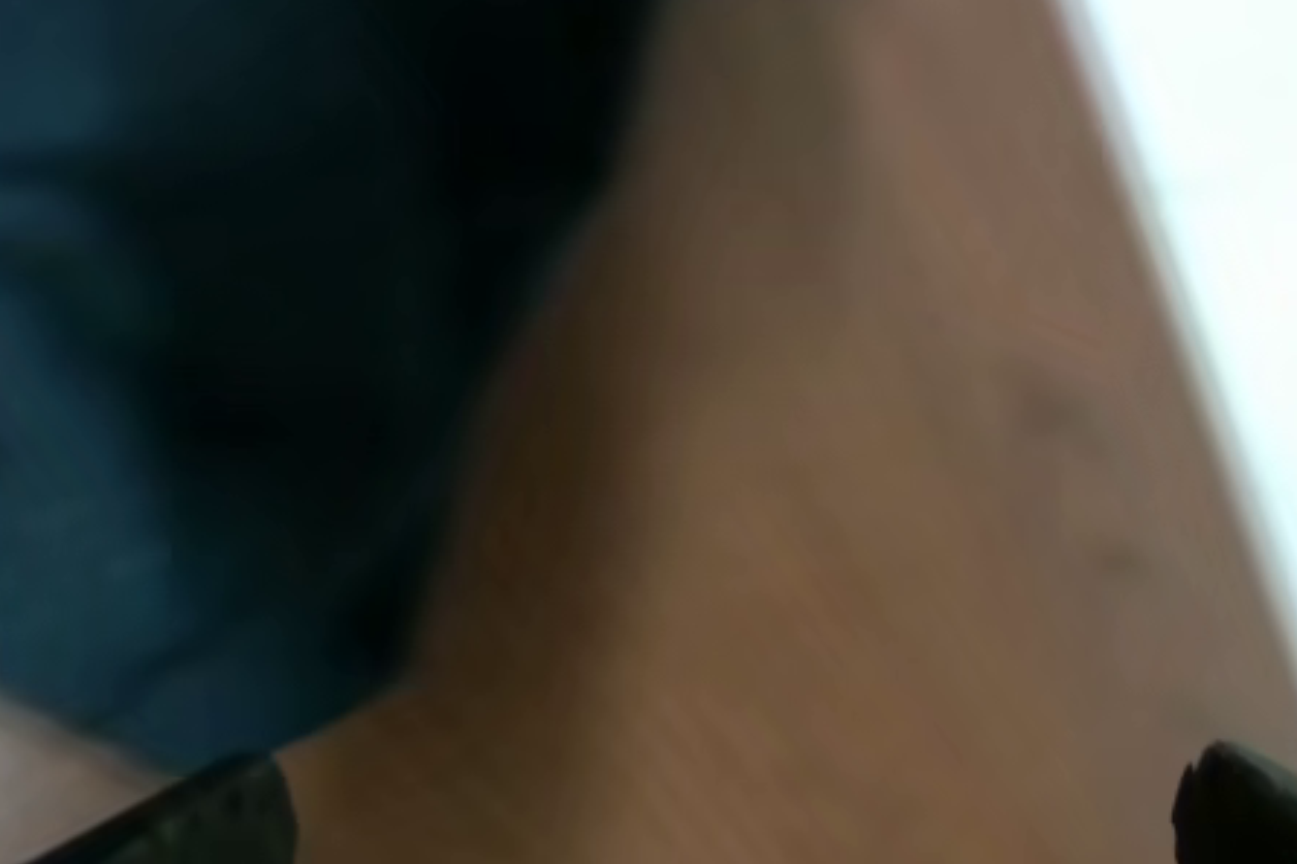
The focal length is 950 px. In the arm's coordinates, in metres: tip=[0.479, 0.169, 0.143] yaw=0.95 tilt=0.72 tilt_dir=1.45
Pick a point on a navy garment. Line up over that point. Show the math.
Navy garment: pixel (202, 167)
Spot straight below the gripper: (356, 559)
Offset right in the image ≈ -0.028 m
Offset up in the image ≈ 0.072 m
Image right, in the arm's axes = (cos(yaw), sin(yaw)) = (cos(0.95), sin(0.95)) = (0.582, 0.813)
Image up, in the arm's axes = (-sin(yaw), cos(yaw)) = (-0.813, 0.582)
Move = offset right · image right + offset up · image up = -0.028 · (0.582, 0.813) + 0.072 · (-0.813, 0.582) = (-0.075, 0.019) m
Goal = tip + move = (0.479, 0.169) + (-0.075, 0.019) = (0.404, 0.188) m
Length of the move = √((-0.075)² + 0.019²) = 0.077 m
Lined up already (within 0.02 m)? 0.077 ≥ 0.02, so no
